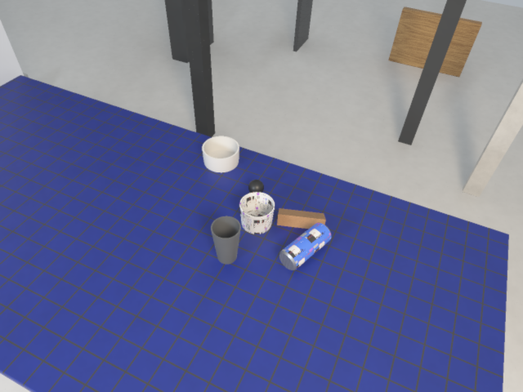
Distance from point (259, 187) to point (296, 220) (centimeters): 14
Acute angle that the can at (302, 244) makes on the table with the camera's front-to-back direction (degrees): 44
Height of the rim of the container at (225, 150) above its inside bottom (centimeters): 5
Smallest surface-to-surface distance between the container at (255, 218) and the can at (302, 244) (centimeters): 8
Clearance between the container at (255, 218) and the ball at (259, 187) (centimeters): 4
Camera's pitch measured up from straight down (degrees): 44
